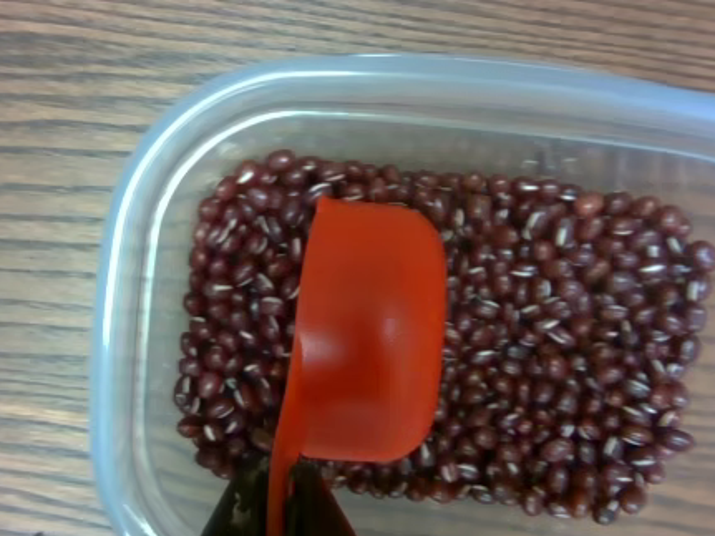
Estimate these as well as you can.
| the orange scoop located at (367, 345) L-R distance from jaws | Right: 1.5 centimetres |
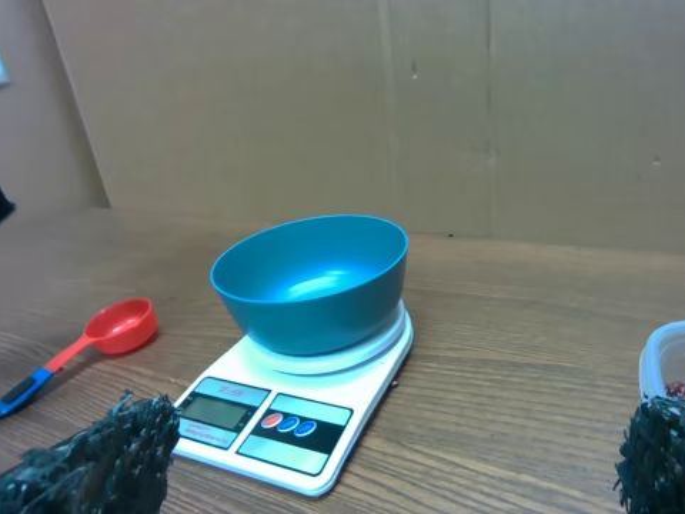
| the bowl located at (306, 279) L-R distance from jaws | Left: 10.3 centimetres |
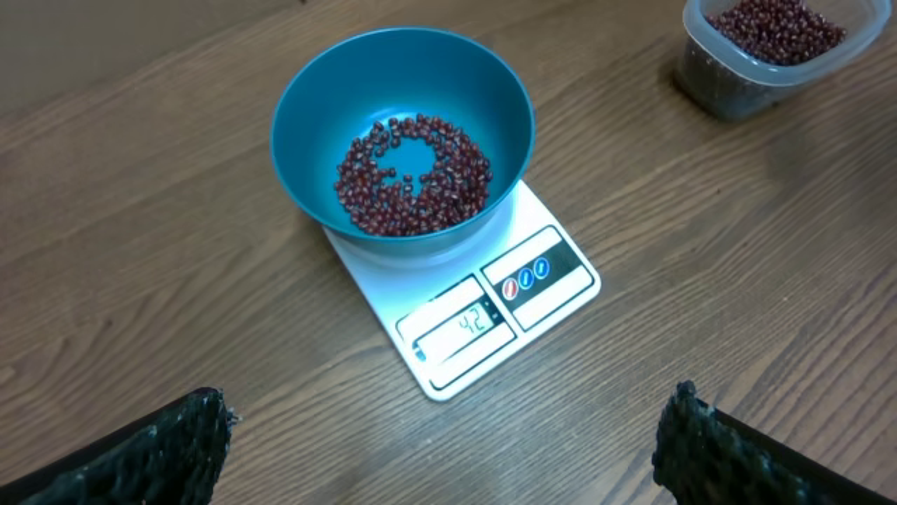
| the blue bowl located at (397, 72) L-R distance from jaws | Left: 4.0 centimetres |
